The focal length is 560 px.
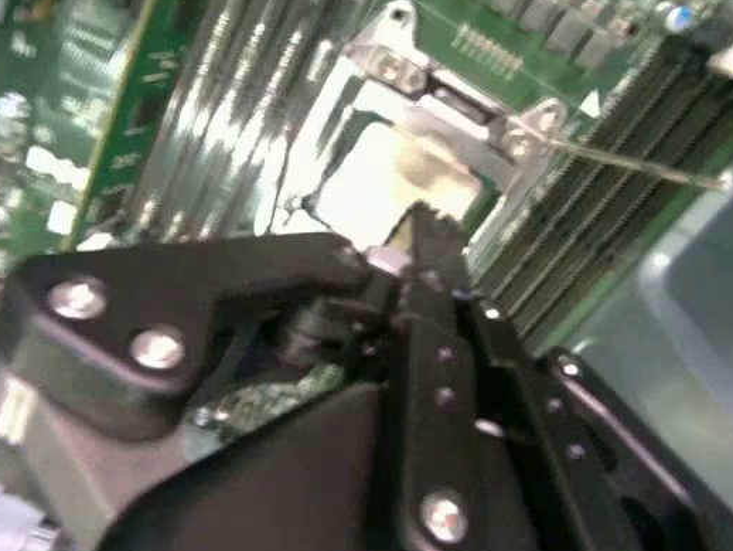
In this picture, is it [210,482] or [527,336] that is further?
[527,336]

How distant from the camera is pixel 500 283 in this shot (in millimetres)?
208

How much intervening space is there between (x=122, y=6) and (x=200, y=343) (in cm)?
13.3

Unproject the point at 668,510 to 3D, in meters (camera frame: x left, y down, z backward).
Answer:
(-0.050, 0.039, -0.091)

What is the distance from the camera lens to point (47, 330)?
65 millimetres

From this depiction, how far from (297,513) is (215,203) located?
0.15 meters

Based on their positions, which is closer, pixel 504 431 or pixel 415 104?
pixel 504 431

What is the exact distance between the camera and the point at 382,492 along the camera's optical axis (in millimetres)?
65

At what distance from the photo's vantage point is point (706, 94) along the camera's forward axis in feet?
0.55

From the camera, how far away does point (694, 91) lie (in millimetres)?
168

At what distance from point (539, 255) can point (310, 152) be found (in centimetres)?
8.9

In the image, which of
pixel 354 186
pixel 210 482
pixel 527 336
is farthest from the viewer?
pixel 527 336

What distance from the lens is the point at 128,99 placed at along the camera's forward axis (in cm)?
14.8

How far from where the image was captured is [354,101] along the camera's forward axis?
6.81 inches

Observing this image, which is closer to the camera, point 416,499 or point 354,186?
point 416,499

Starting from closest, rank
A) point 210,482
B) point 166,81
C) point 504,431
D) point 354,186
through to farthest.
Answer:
1. point 210,482
2. point 504,431
3. point 166,81
4. point 354,186

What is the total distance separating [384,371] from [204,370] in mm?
32

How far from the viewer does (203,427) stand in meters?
0.25

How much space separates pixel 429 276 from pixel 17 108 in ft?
0.47

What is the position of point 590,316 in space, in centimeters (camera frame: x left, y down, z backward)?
(-8.7, 1.6, -21.4)

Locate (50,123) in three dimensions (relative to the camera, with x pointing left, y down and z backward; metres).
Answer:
(0.101, -0.049, -0.182)

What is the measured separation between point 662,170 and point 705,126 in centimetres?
1.8

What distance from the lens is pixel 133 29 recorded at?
0.17 metres
